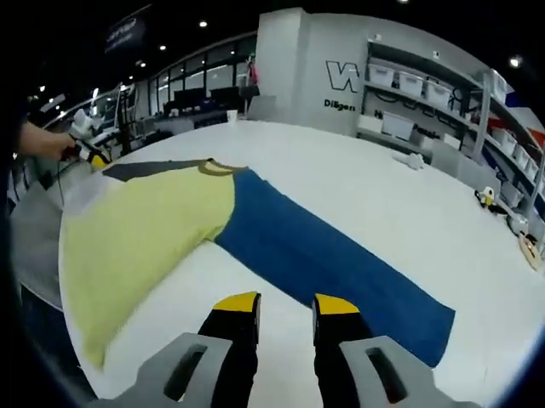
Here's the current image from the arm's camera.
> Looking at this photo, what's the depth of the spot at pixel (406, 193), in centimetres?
38.3 centimetres
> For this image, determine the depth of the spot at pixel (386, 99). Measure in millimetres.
1766 millimetres
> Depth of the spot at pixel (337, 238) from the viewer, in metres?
0.238 metres
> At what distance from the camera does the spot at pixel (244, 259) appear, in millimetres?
202 millimetres
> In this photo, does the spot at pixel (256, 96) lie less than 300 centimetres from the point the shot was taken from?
yes
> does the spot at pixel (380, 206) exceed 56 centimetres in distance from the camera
no
